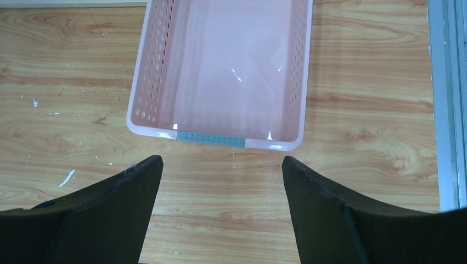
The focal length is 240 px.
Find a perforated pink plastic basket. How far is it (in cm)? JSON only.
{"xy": [219, 87], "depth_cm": 36.6}
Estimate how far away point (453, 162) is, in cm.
35.3
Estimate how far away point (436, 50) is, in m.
0.374
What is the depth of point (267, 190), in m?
0.342
